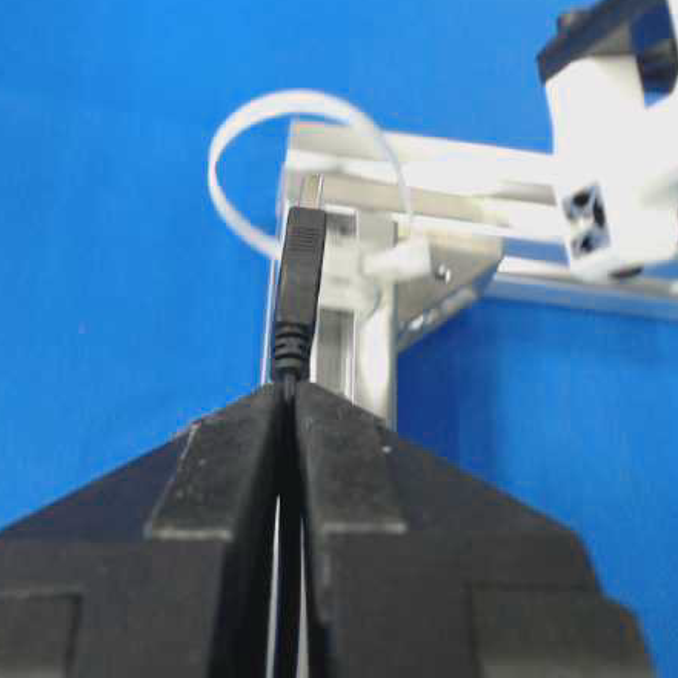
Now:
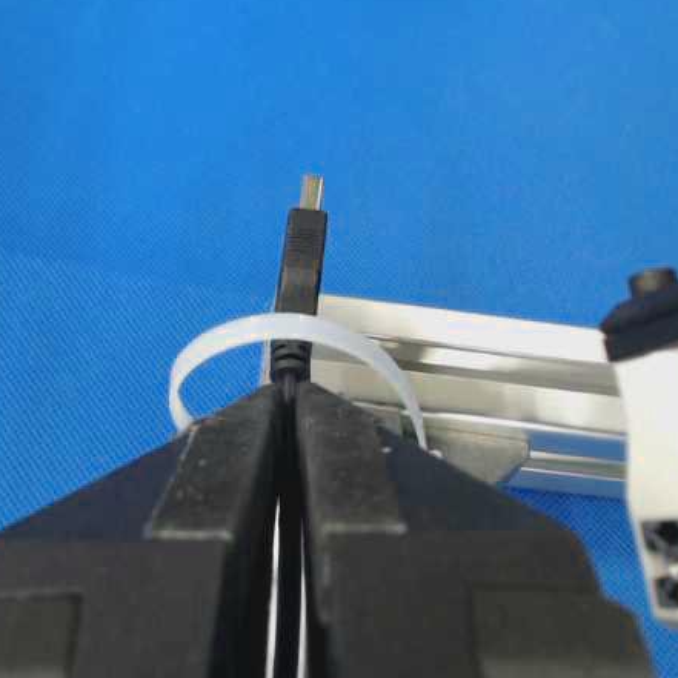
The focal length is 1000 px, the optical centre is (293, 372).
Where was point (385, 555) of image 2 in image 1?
on the gripper
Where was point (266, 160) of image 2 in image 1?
[281, 28]
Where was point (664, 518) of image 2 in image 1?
[577, 192]
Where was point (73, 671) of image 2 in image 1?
on the gripper
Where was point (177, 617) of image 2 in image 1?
on the gripper
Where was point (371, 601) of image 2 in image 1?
on the gripper
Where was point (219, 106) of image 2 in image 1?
out of view
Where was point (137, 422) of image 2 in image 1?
[170, 239]
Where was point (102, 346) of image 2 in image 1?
[138, 178]
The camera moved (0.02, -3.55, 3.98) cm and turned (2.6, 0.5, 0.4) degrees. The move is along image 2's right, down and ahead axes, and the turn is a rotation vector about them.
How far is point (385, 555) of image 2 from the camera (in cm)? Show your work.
Match in image 1: it moves with the camera, so can't triangulate
Depth by eye ≈ 8.9 cm
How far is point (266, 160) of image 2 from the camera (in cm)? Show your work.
Match in image 1: (281, 28)
Lens distortion: small
Corrected for the turn = (281, 28) rotated by (-2.6, -0.5, -0.4) degrees = (270, 78)
Shift in y = 78 - 160 = -82 px
Pixels from centre = 78 - 372 = -294 px
Depth = (focal length · move down - pixels from centre · move ahead) / shift = (1000 · (-3.55) - (-294) · 3.98) / (-82) = (-3550 - (-1170.12)) / (-82) = -2379.88 / (-82) = 29.0 cm
